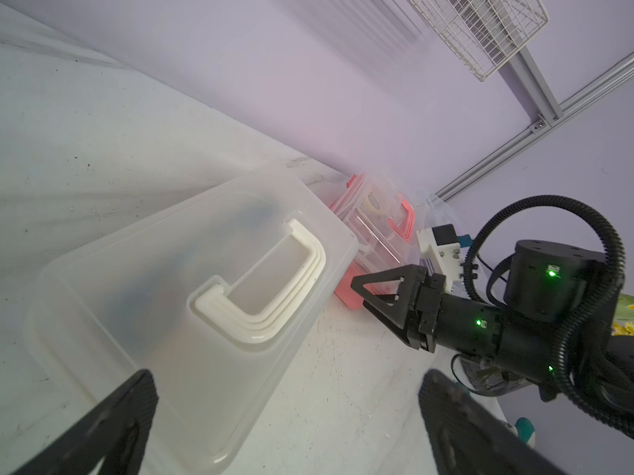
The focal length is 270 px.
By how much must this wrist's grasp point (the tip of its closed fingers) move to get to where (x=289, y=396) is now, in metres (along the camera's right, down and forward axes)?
(-0.025, 0.126, 0.218)

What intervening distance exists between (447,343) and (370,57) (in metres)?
0.483

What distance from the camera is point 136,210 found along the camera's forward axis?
11.76 inches

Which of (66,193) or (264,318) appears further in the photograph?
(66,193)

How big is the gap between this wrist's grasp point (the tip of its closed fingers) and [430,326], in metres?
0.249

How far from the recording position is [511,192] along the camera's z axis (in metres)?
0.773

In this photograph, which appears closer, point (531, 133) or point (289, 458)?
point (289, 458)

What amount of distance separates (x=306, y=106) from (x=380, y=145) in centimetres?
22.9

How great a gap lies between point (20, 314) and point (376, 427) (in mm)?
411

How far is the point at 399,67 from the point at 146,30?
463 millimetres

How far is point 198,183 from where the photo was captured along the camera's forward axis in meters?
0.382

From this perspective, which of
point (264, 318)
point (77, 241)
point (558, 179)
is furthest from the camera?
point (558, 179)

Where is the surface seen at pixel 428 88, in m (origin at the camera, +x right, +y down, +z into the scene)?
(0.241, -0.306, 0.602)

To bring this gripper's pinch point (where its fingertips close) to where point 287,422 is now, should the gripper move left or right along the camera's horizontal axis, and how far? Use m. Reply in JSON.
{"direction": "left", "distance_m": 0.026}

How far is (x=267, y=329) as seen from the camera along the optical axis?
17.6 centimetres

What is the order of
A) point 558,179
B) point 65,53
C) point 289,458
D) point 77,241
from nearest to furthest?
1. point 77,241
2. point 289,458
3. point 65,53
4. point 558,179

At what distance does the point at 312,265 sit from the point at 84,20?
50.7 centimetres

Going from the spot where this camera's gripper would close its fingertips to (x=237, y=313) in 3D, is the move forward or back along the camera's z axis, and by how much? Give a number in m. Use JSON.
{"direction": "forward", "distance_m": 0.078}

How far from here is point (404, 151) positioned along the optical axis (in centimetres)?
73.1

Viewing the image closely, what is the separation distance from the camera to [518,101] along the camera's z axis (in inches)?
27.20

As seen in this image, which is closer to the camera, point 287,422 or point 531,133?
point 287,422

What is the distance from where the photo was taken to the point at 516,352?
0.910 ft

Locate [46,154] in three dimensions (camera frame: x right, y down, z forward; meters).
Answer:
(-0.296, -0.085, 0.263)

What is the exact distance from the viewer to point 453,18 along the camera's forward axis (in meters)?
0.436

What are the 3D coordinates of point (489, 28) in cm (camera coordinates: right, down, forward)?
(27.1, -31.1, 44.5)

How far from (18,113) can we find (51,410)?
0.295 meters

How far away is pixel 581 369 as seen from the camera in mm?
250
